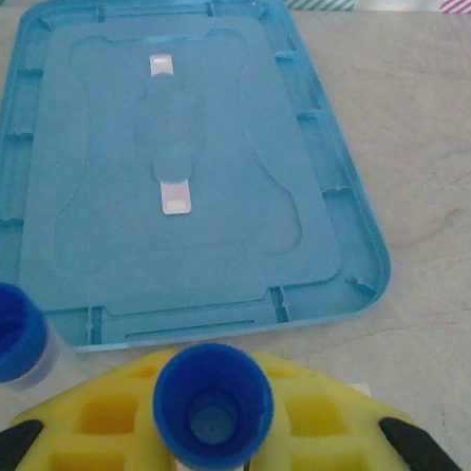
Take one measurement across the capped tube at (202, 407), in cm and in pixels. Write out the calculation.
True span ≈ 1.8 cm
Opposite edges: (152, 407), (274, 407)
Apparent span = 274 - 152 = 122 px
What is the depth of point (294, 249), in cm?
25.9
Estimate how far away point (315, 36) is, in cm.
39.1
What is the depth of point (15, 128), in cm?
30.9
